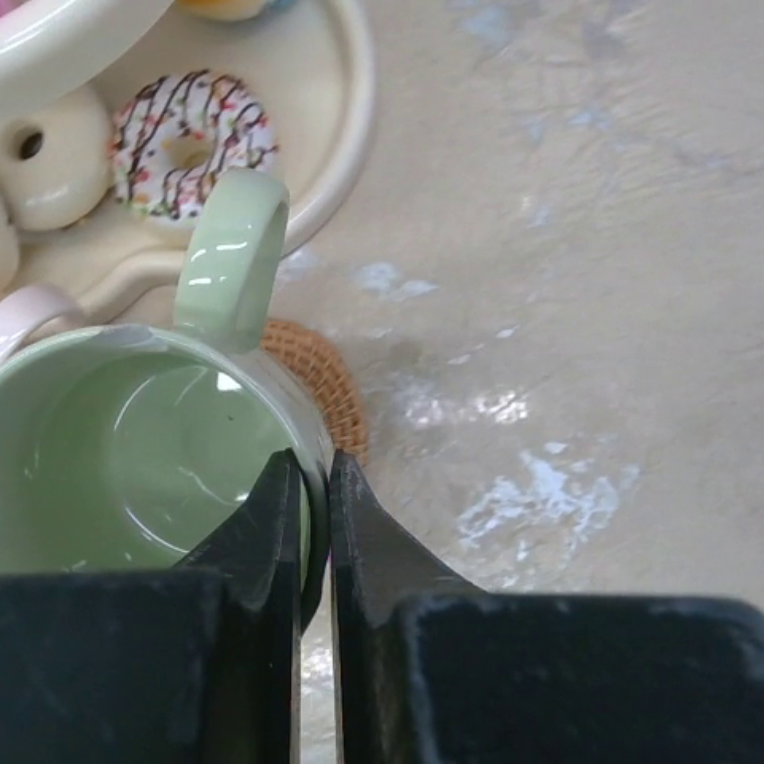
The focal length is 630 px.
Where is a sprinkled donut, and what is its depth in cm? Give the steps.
Pixel: (194, 126)
Opposite edges: (119, 201), (251, 92)
Apparent span = √((251 - 119)² + (201 - 92)²) = 171 px
Real span ≈ 6.8 cm
Distance = focal length × real span / apparent span = 630 × 6.8 / 171 = 25.1 cm
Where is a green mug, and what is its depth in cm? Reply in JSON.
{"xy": [110, 446], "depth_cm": 16.7}
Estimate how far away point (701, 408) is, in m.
0.260
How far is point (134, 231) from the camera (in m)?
0.274
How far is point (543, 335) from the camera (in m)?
0.266
